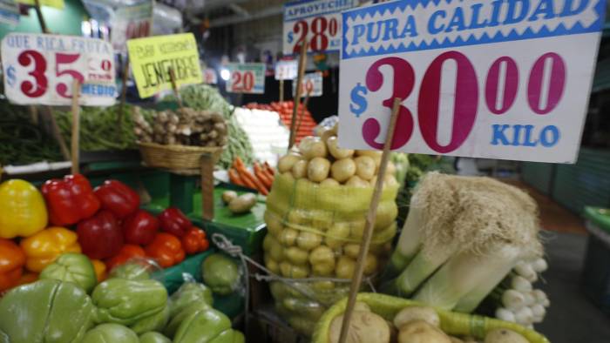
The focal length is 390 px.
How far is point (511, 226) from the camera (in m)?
0.732
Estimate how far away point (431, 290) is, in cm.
84.8
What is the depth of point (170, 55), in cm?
127.8
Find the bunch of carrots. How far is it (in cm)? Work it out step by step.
Pixel: (251, 178)
Edge pixels: (229, 170), (273, 181)
Span in pixels = sqrt((273 - 229)^2 + (181 - 170)^2) = 45 px
True span: about 18.8 cm
Distance from the camera = focal length * true span / span in pixels = 390 * 18.8 / 45 = 162.9 cm
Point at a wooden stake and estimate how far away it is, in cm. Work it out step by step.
Pixel: (298, 93)
Edge pixels: (289, 149), (305, 42)
Span in pixels = sqrt((305 - 289)^2 + (149 - 42)^2) = 108 px
True span: about 31.2 cm
Distance from the camera = focal length * true span / span in pixels = 390 * 31.2 / 108 = 112.7 cm
